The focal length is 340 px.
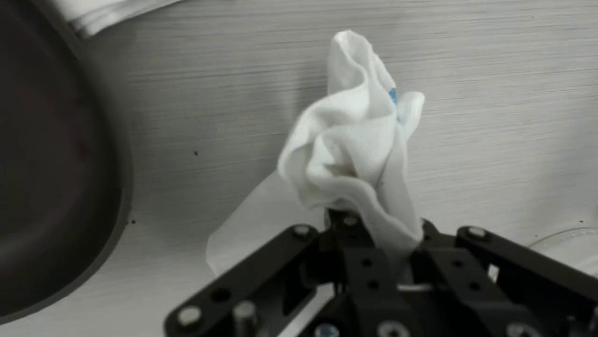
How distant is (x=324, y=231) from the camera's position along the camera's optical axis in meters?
0.13

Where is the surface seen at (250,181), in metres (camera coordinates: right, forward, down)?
(-0.045, 0.309, 0.011)

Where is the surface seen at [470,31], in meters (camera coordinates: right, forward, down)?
(0.139, 0.280, -0.112)

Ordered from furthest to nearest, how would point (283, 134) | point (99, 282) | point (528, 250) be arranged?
point (99, 282), point (283, 134), point (528, 250)

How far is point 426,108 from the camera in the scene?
1.013 ft

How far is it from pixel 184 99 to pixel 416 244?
0.665 ft

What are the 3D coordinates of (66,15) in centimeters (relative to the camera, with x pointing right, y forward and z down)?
(-12.9, 19.0, -8.5)

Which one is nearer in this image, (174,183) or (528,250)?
(528,250)

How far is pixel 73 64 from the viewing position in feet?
0.75

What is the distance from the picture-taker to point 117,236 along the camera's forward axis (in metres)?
0.25

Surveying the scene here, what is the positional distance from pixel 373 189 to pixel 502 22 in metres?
0.24

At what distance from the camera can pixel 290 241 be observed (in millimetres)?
114

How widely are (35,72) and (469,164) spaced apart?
1.239 ft

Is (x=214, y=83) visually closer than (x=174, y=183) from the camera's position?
Yes

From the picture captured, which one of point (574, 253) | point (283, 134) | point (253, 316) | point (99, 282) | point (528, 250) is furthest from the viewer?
point (574, 253)

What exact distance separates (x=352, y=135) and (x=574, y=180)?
409 mm

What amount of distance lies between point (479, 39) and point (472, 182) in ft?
0.51

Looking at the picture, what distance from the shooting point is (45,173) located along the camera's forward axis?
0.867 feet

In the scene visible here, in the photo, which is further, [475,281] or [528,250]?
[528,250]

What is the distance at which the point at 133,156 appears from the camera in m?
0.27

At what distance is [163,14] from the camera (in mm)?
223

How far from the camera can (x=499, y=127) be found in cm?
33.8

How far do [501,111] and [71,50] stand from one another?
34.8 cm
